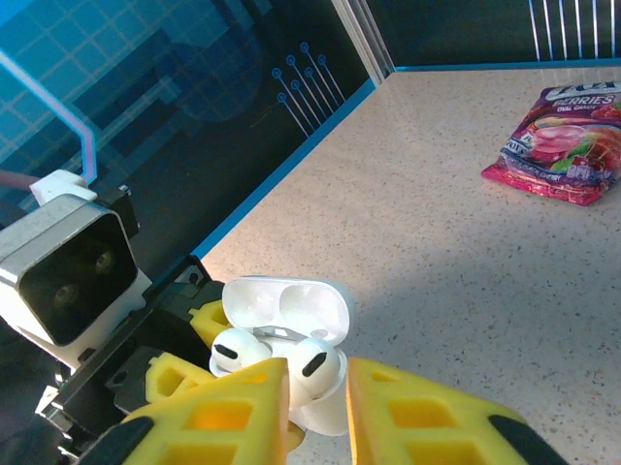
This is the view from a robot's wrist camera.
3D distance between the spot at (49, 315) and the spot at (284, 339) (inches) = 3.2
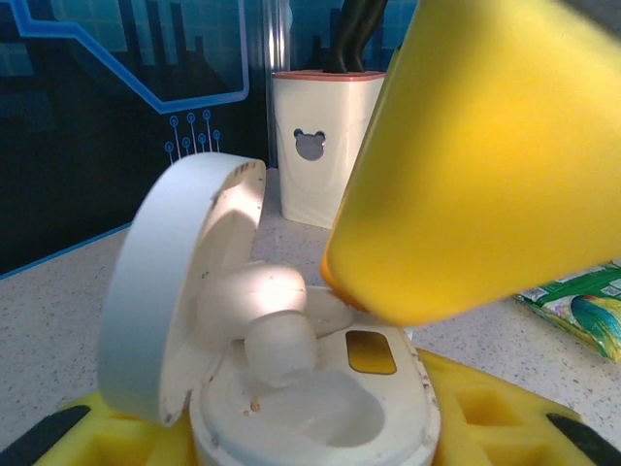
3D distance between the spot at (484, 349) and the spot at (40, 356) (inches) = 14.9
